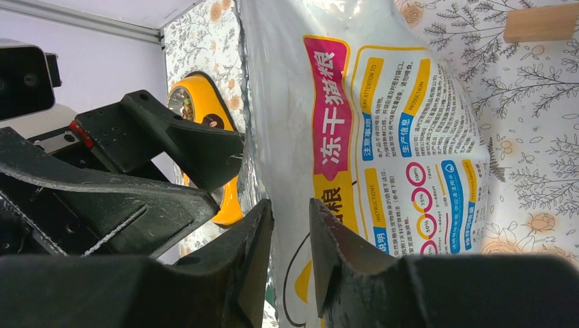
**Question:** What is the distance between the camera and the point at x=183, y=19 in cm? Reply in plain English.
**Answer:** Judging by eye, the point at x=183, y=19 is 71.1 centimetres from the camera.

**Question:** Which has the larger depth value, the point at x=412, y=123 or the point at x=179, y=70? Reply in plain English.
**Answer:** Of the point at x=412, y=123 and the point at x=179, y=70, the more remote from the camera is the point at x=179, y=70.

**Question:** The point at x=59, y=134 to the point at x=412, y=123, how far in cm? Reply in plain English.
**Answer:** The distance separating the point at x=59, y=134 and the point at x=412, y=123 is roughly 24.0 centimetres.

